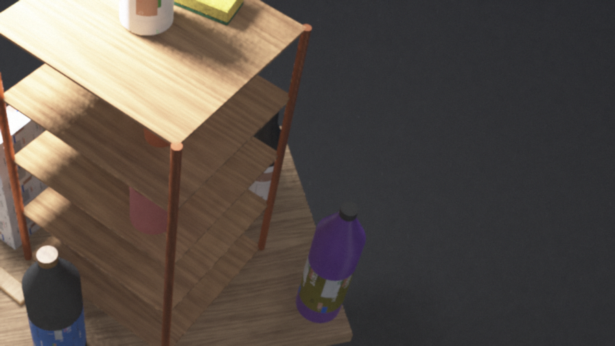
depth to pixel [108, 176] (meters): 1.37
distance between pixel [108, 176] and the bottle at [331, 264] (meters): 0.40
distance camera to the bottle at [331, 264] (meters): 1.44
